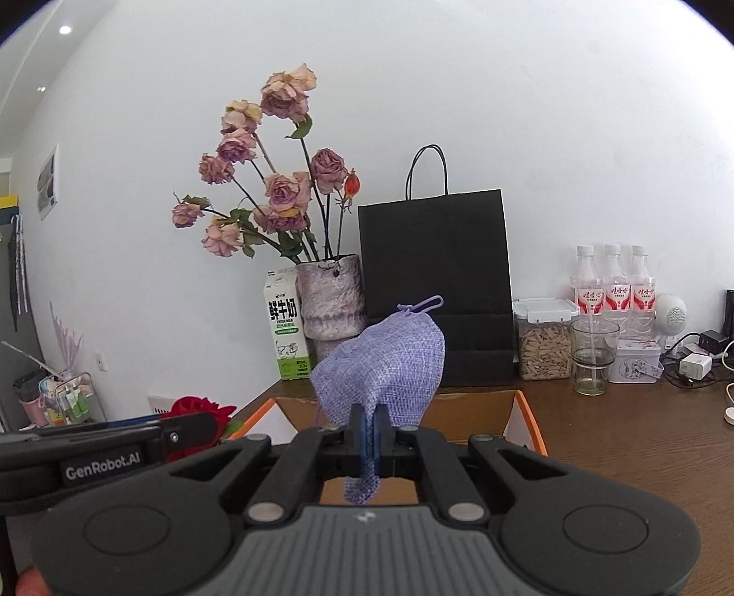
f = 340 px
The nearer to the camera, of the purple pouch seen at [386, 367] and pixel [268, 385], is the purple pouch seen at [386, 367].
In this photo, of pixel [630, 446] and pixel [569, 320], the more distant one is pixel [569, 320].
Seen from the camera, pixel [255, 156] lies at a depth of 19.0 inches.
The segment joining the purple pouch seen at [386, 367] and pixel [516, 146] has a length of 23.4 inches.
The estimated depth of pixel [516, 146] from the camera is 21.0 inches.
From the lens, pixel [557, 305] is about 21.3 inches away.
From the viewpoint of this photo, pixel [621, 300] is 19.7 inches away.
